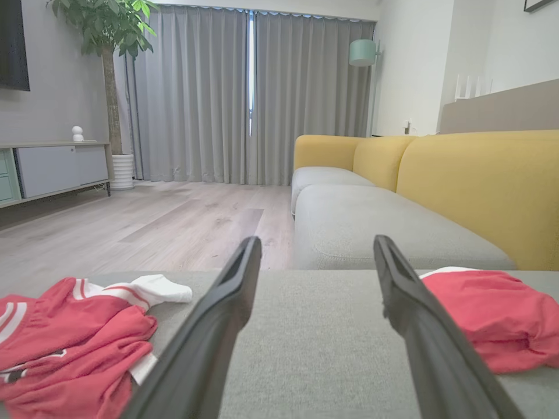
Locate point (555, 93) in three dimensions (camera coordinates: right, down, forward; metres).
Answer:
(1.025, -0.438, 0.927)

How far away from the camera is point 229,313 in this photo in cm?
7.2

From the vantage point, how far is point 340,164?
285.0 centimetres

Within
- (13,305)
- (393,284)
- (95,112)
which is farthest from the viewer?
(95,112)

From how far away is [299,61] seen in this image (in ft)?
11.495

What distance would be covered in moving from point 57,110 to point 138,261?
6.651ft

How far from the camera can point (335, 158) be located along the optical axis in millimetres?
2850

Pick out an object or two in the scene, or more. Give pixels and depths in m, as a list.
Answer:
- potted plant (109, 35): 2.864 m
- TV cabinet (13, 175): 1.856 m

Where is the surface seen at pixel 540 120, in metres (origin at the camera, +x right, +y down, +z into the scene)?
(1.029, -0.360, 0.999)

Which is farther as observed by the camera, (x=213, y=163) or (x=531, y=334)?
(x=213, y=163)

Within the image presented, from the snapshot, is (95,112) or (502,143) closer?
(502,143)

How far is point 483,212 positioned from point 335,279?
0.711 m

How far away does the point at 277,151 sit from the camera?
373.4cm

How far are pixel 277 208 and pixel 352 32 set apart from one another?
2479 millimetres

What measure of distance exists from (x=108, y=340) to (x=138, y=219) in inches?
79.13

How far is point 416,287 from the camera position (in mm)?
70

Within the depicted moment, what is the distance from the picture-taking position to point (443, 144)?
120.4 centimetres

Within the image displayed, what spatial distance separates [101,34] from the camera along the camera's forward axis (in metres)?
2.778
